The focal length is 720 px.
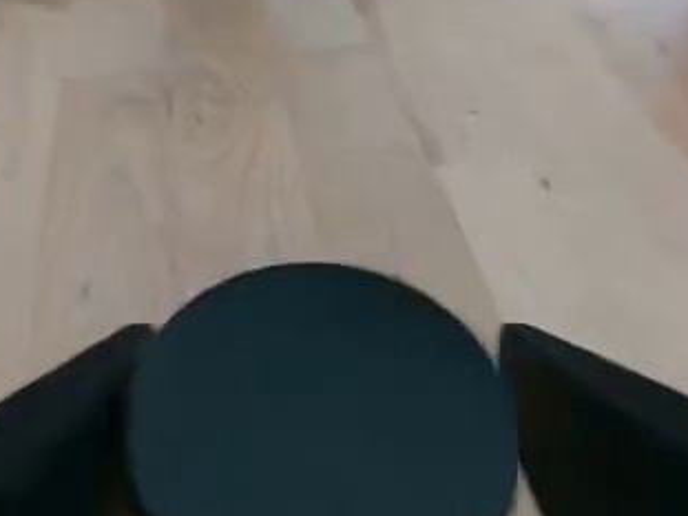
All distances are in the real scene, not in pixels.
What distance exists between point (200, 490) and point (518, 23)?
31.8 centimetres

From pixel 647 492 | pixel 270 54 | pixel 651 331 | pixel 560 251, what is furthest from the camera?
pixel 270 54

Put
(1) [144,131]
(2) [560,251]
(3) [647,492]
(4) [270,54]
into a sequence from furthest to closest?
(4) [270,54]
(1) [144,131]
(2) [560,251]
(3) [647,492]

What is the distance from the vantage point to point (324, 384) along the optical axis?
8.4cm

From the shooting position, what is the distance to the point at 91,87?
0.967 ft

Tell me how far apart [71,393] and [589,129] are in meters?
0.26

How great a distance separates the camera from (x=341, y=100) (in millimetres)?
297

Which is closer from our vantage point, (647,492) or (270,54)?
(647,492)

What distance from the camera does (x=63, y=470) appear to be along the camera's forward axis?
2.66 inches

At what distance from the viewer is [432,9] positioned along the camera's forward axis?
35.2cm

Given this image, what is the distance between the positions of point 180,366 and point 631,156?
239 millimetres

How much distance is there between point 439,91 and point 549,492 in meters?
0.23

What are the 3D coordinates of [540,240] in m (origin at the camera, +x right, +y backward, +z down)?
(0.064, -0.247, -0.006)

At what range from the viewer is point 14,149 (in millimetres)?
264

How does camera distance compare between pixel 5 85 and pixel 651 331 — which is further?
pixel 5 85

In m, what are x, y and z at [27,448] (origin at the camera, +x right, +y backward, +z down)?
(-0.029, -0.064, 0.018)

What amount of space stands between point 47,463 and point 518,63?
0.977 ft

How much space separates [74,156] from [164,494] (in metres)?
0.22

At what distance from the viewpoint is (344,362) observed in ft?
0.28

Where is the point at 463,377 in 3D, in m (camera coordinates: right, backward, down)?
(0.014, -0.087, 0.014)

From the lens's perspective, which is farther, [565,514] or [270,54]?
[270,54]

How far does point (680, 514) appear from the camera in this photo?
2.84 inches

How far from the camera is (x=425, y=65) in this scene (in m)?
0.32
